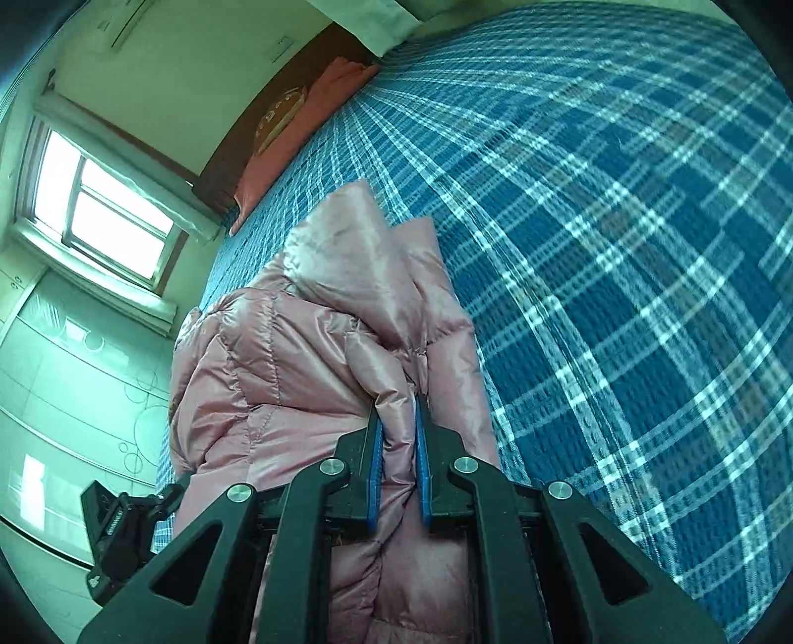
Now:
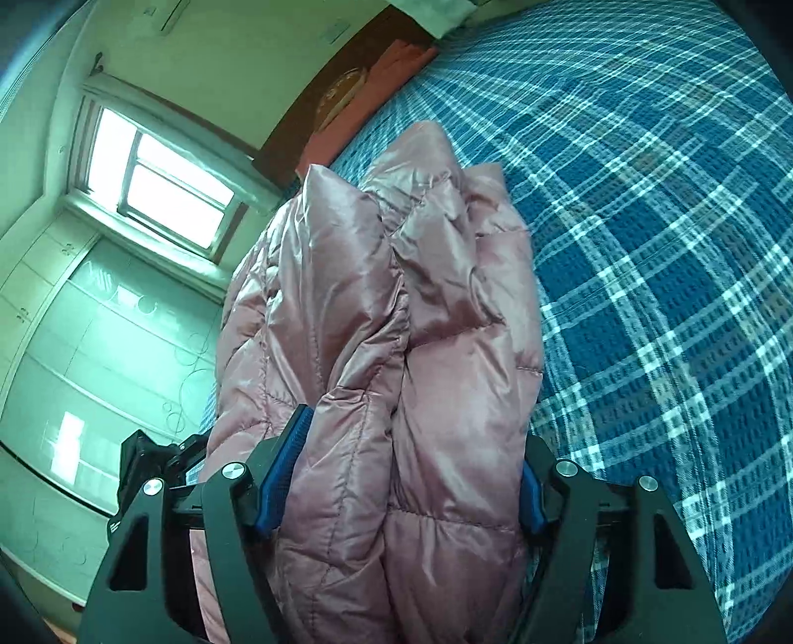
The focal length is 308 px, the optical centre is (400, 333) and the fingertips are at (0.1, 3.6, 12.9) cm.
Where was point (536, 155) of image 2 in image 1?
[482, 206]
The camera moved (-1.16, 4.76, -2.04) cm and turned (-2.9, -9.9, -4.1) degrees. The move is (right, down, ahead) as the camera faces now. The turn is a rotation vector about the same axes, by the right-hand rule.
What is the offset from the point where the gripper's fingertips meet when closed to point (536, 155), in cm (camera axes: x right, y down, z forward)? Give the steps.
Same point in image 1: (482, 206)
Lens distortion: too large to triangulate
Depth by eye ≈ 16.8 cm
Right of the camera ≈ 9.1 cm
Down from the camera ≈ -12.0 cm
Offset = (right, down, depth) - fingertips = (9.1, -12.0, 16.8) - (0.1, 3.6, 12.9) = (9.0, -15.6, 3.9) cm
Would closing now pinch that exact spot? no
